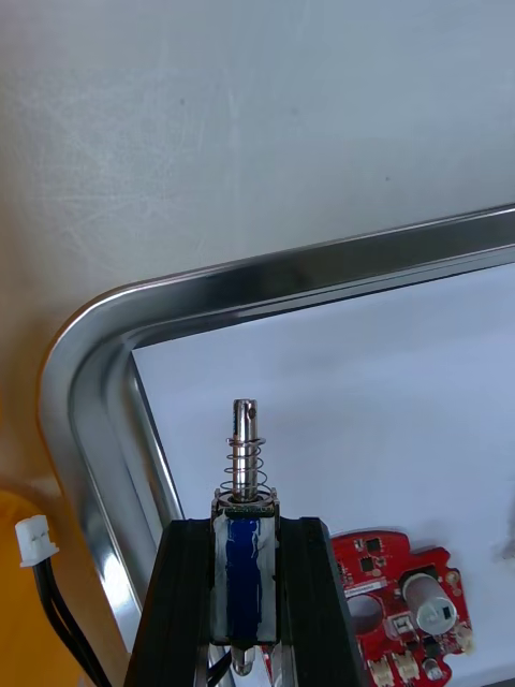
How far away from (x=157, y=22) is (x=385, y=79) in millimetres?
72

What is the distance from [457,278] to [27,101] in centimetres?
15.3

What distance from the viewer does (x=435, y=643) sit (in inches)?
7.06

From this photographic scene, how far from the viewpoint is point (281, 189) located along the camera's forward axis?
0.138 m

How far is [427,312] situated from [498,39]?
8.9 cm

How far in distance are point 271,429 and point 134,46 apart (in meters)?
0.134

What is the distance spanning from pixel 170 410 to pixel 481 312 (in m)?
0.120

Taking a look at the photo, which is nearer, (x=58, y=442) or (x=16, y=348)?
(x=58, y=442)

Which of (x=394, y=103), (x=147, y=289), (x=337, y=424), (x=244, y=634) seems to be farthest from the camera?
(x=337, y=424)

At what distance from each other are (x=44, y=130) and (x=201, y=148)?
48 mm

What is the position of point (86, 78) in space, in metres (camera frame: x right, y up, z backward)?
(-0.048, 0.076, -0.125)

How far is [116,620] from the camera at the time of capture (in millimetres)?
146

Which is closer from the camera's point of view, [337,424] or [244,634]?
[244,634]

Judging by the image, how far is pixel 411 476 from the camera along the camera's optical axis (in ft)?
0.560

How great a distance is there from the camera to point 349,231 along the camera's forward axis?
144mm

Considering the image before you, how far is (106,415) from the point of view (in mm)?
135

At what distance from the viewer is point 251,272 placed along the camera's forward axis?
0.115 m

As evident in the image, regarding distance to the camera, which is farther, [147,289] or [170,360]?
[170,360]

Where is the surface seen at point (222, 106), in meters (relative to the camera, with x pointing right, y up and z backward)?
(-0.008, 0.070, -0.131)

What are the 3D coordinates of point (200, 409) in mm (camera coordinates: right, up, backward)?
(-17, -28, -155)

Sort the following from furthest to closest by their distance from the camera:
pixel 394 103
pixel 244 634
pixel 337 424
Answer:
pixel 337 424
pixel 394 103
pixel 244 634

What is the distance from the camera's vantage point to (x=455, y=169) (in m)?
0.141

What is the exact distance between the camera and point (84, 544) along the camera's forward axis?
13.6cm
